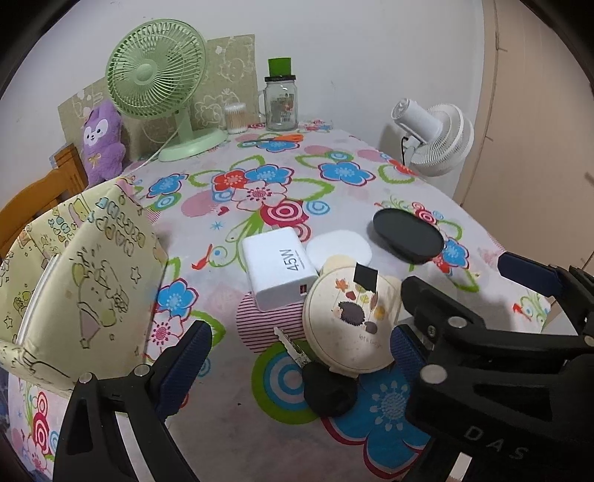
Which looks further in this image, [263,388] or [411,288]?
[263,388]

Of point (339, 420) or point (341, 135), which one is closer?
point (339, 420)

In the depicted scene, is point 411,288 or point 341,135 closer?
point 411,288

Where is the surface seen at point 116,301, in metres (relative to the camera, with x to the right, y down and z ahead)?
(-0.116, 0.027, 0.109)

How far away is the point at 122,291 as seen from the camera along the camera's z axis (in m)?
0.117

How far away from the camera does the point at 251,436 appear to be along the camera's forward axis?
0.103 meters

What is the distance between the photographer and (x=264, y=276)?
15.5cm

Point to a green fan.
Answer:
(156, 71)

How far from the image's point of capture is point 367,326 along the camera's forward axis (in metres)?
0.136

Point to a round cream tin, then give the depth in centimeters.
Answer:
[349, 323], 13.5 centimeters

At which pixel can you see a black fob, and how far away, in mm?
(329, 388), 119 mm

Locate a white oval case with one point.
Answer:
(340,250)

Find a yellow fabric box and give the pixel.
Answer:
[85,282]

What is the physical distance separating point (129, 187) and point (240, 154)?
0.285 metres

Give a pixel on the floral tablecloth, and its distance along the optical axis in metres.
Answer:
(260, 178), 0.308 metres

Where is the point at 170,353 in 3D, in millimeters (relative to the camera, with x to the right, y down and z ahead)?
(-52, 38, 77)

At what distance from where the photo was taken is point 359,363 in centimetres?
12.3

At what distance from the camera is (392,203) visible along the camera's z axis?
258 mm

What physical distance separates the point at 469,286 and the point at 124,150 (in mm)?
703

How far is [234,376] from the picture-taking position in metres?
0.131

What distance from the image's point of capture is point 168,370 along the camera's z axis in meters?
0.067

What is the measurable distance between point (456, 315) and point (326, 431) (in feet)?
0.318

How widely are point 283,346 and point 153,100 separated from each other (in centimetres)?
45.4
